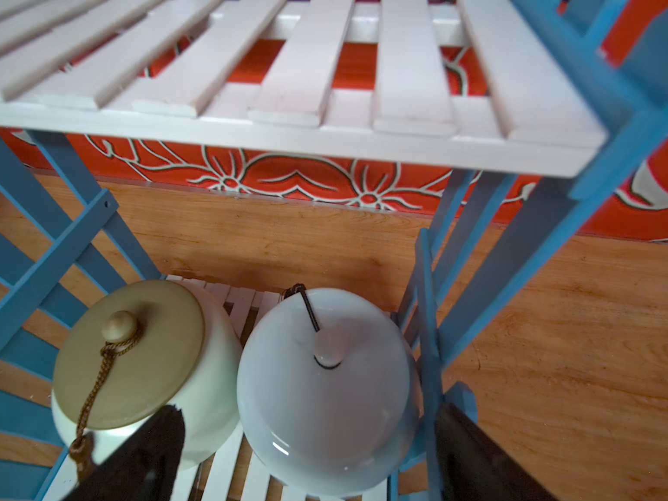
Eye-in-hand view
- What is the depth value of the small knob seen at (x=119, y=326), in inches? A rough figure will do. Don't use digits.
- Seven inches.
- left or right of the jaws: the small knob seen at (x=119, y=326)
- Left.
